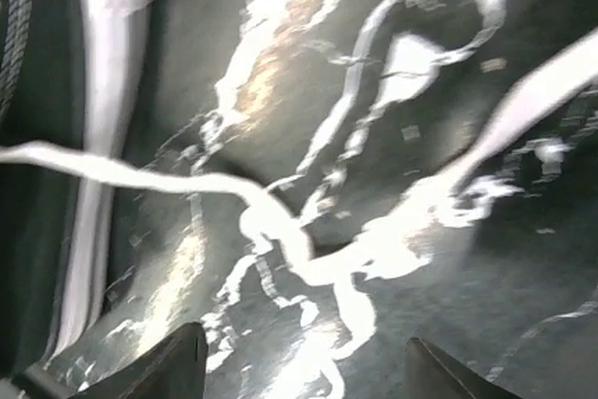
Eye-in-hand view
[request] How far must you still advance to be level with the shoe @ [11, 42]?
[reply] 82 millimetres along the approach axis.
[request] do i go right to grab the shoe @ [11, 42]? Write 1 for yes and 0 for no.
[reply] 0
